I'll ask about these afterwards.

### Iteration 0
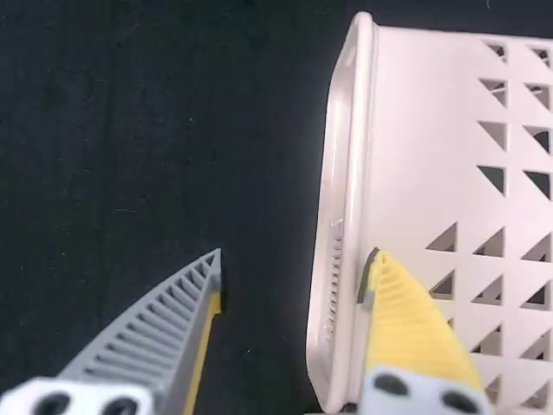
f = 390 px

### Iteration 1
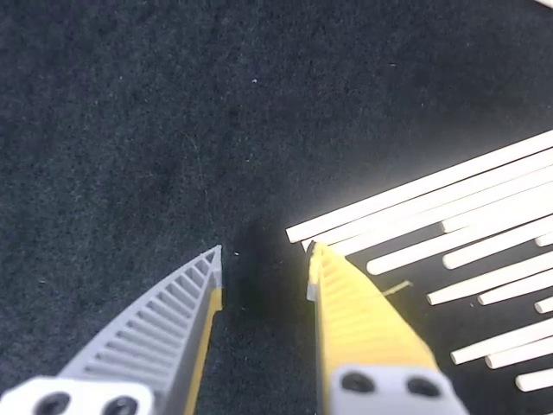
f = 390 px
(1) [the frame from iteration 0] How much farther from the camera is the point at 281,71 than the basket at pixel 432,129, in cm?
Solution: Around 6.4 cm.
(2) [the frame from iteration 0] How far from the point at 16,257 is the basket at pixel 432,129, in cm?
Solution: Around 21.3 cm.
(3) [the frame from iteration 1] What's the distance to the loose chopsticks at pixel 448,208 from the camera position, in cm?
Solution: Around 14.7 cm.
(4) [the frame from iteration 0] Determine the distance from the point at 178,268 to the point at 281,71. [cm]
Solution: Around 11.9 cm.
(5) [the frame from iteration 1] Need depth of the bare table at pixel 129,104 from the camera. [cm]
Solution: Around 13.7 cm.
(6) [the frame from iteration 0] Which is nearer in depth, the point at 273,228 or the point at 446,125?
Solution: The point at 446,125.
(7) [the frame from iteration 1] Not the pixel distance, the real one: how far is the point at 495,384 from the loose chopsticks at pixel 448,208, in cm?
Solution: Around 7.0 cm.
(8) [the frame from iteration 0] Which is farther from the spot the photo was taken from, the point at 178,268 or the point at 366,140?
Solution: The point at 178,268.
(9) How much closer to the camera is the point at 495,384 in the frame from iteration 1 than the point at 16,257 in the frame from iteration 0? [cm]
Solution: 6.0 cm.
